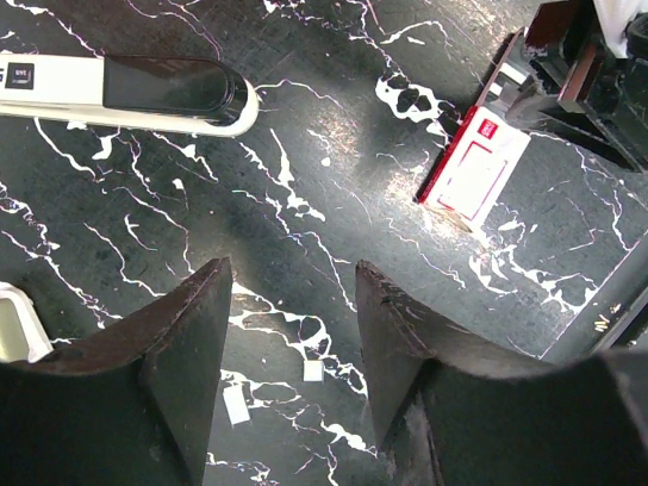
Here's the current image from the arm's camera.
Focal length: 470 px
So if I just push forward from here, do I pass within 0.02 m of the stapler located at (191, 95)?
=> no
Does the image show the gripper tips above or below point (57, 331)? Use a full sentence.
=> The gripper tips appear above point (57, 331) in the image.
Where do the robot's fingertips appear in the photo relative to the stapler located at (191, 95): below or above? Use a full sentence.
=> The robot's fingertips appear below the stapler located at (191, 95) in the photo.
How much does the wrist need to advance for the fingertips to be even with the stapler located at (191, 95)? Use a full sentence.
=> The remaining forward travel before the fingers are even with the stapler located at (191, 95) is 0.098 m.
